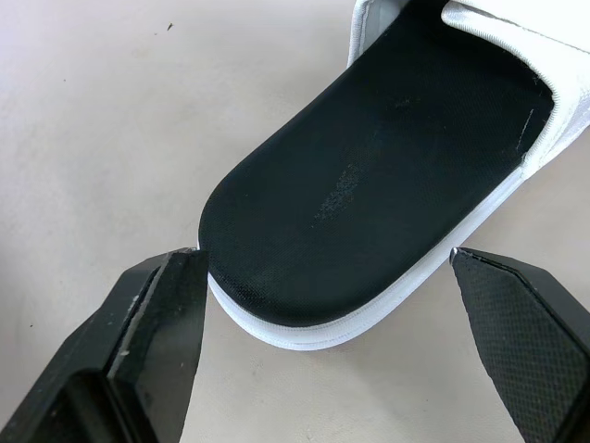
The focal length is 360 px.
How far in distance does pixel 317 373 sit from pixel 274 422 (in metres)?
0.020

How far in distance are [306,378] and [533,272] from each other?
3.05 inches

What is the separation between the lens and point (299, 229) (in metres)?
0.117

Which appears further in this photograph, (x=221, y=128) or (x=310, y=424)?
(x=221, y=128)

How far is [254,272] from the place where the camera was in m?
0.115

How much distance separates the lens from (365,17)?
14.3 cm

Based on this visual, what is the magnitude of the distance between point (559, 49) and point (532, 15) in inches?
0.51

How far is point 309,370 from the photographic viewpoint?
4.77 inches

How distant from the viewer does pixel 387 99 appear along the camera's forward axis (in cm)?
13.0

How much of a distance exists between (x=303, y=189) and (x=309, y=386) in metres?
0.066

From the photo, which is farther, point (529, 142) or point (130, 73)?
point (130, 73)

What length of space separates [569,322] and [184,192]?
0.148m

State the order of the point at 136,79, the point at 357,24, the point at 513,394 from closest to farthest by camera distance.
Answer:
the point at 513,394 → the point at 357,24 → the point at 136,79

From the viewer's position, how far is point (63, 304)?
15.4 centimetres

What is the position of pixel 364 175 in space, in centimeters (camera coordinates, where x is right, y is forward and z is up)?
(2.3, 12.0, 1.5)

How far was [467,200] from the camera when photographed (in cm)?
11.2

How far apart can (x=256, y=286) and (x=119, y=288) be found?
0.162ft

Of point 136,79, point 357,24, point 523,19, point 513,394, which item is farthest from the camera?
point 136,79

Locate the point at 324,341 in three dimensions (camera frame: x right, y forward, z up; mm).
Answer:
(9, 113, -38)

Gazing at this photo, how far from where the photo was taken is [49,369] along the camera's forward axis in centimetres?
5.6

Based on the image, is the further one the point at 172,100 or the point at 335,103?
the point at 172,100

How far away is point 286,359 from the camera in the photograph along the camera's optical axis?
0.402 feet

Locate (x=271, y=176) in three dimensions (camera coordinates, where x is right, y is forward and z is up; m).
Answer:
(-0.008, 0.129, 0.016)
